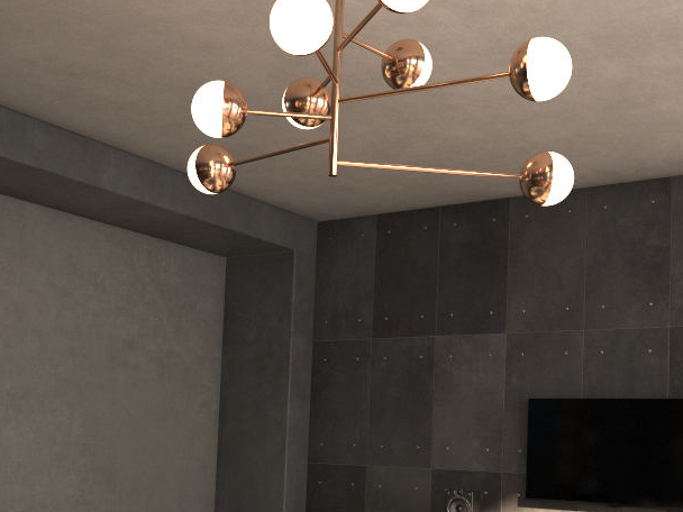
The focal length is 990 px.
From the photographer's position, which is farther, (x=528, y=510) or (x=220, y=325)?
(x=220, y=325)

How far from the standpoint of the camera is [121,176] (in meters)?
6.67

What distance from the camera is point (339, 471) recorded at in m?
7.91

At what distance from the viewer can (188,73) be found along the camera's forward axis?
17.6 feet

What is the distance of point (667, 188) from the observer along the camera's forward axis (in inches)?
271

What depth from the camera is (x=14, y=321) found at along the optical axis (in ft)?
22.0

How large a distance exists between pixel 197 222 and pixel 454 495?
8.92 ft

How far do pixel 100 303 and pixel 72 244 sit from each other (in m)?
0.49

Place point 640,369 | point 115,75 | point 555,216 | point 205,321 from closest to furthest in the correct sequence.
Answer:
point 115,75 → point 640,369 → point 555,216 → point 205,321

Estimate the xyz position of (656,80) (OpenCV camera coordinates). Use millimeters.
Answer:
(1592, -874, 5266)

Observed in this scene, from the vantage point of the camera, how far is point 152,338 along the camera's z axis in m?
7.78

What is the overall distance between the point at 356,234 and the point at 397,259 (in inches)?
18.3

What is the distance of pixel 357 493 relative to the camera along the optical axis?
25.5 feet

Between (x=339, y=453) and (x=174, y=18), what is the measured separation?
4264 mm

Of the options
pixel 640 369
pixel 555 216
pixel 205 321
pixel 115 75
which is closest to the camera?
pixel 115 75

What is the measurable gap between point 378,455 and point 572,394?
1.65 m

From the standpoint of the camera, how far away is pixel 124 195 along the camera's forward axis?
21.9 ft

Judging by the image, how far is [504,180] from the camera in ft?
23.3

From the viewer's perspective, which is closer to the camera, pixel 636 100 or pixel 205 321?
pixel 636 100

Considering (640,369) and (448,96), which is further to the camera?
(640,369)

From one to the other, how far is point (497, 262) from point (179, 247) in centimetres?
256

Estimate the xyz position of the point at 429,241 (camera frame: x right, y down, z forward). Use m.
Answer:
(0.68, -0.10, 7.85)

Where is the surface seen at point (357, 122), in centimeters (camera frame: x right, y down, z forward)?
(9, -77, 603)
